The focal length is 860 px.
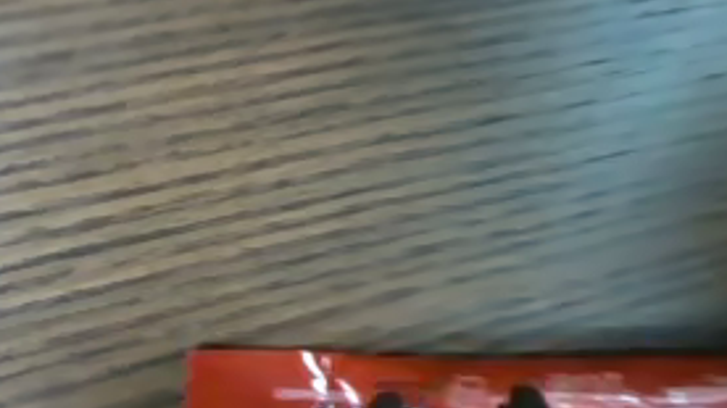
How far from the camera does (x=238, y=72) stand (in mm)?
111

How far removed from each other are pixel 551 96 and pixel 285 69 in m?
0.040

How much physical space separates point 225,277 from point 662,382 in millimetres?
70

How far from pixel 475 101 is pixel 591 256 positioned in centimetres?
3.2

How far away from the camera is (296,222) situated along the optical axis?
11.7 centimetres

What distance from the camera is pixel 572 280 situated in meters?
0.132

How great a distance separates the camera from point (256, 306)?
0.117 meters

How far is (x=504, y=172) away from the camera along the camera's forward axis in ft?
0.411

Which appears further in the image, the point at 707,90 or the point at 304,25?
the point at 707,90

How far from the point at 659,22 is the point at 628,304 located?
0.046 m

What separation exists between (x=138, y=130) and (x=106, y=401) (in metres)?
0.034

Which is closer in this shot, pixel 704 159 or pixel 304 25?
pixel 304 25

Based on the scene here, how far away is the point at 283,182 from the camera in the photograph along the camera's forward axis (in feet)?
0.378

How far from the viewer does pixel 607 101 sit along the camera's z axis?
12.9cm

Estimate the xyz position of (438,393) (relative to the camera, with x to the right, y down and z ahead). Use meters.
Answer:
(0.011, 0.027, 0.123)

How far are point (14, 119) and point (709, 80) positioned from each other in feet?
0.336

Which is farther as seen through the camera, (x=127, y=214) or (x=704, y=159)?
(x=704, y=159)

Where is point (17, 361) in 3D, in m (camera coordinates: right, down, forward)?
(-0.041, 0.018, 0.109)

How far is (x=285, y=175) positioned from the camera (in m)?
0.115

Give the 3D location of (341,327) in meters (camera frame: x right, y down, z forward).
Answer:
(-0.003, 0.017, 0.121)

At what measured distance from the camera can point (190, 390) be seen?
115mm
